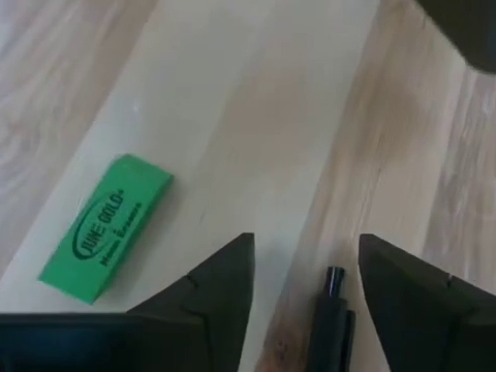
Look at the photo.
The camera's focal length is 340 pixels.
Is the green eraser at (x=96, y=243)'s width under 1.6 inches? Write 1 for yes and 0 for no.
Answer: 1
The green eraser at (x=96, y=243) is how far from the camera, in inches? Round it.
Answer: ~4 inches
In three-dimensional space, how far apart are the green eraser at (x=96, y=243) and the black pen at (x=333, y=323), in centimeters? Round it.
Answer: ~8 centimeters
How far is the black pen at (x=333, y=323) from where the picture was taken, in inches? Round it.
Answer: ~4 inches
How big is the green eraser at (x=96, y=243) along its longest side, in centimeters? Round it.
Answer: ~5 centimeters
